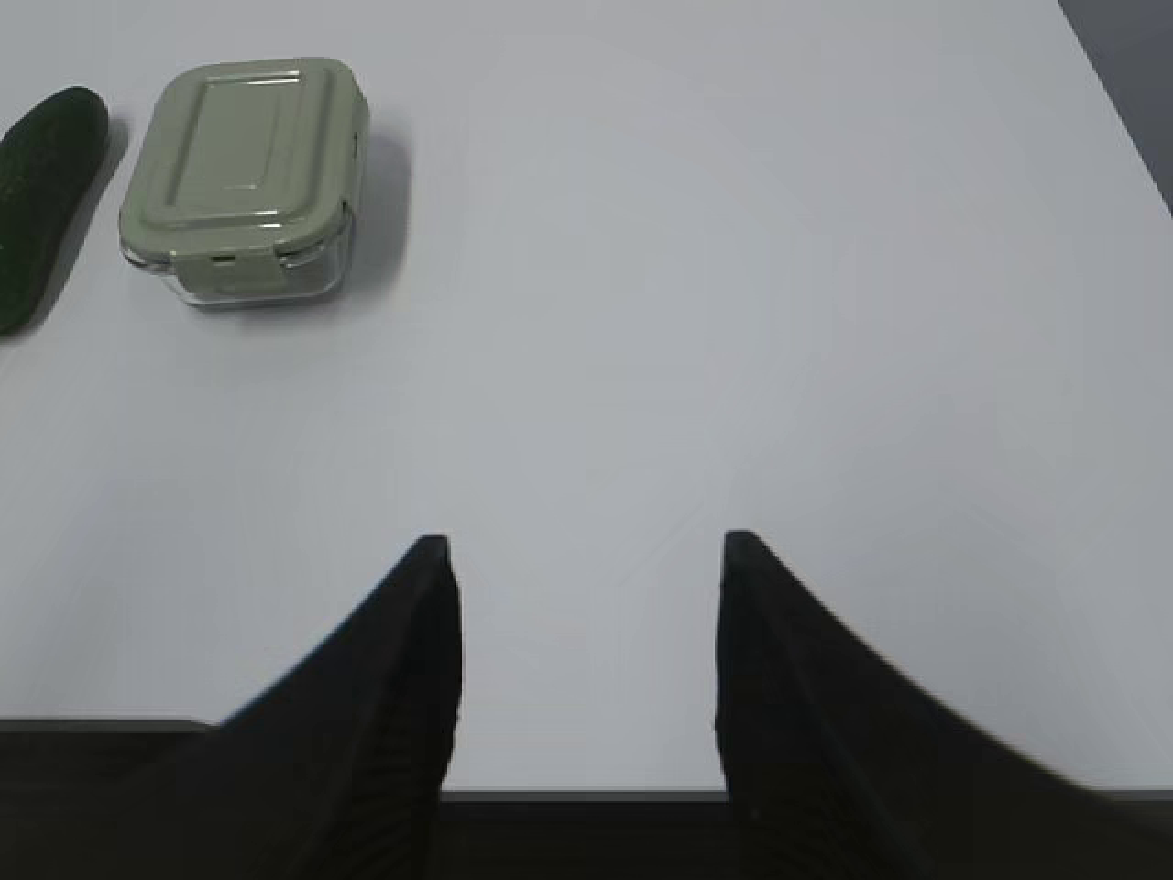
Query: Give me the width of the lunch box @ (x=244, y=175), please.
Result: Around 10.3 cm
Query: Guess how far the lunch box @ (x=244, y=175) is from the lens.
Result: Around 41.7 cm
